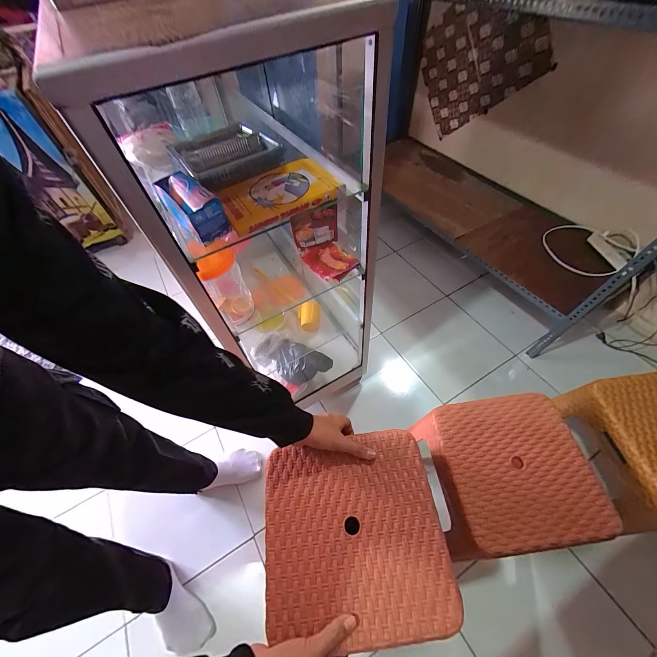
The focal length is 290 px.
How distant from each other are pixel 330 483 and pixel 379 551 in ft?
0.39

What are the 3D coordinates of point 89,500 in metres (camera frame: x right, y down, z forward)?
(-0.762, 0.547, 0.930)

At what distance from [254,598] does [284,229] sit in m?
1.20

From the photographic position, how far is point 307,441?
50.4 cm

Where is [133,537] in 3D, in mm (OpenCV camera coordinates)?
(-619, 662, 925)

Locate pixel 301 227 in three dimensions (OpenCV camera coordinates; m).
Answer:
(-0.065, -0.248, 0.715)

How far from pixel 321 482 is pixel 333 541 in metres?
0.09

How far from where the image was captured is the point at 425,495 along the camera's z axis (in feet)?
1.58

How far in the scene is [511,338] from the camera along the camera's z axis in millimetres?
1362

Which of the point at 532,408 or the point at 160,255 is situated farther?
the point at 532,408

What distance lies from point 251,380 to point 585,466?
0.68 m

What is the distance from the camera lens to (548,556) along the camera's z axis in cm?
84.2

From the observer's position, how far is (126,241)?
397 mm

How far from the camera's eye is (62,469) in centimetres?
58.5

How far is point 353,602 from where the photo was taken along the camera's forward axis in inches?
16.33

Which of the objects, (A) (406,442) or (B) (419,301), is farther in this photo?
(B) (419,301)

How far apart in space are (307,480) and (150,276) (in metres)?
0.42

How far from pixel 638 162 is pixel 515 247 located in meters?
0.49

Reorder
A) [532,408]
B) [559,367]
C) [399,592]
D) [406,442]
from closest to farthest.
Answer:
1. [399,592]
2. [406,442]
3. [532,408]
4. [559,367]

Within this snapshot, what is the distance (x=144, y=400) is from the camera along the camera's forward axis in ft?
1.21

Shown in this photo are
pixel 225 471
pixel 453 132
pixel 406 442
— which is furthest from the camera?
pixel 453 132

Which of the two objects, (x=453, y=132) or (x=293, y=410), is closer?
(x=293, y=410)

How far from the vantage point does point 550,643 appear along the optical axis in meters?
0.74
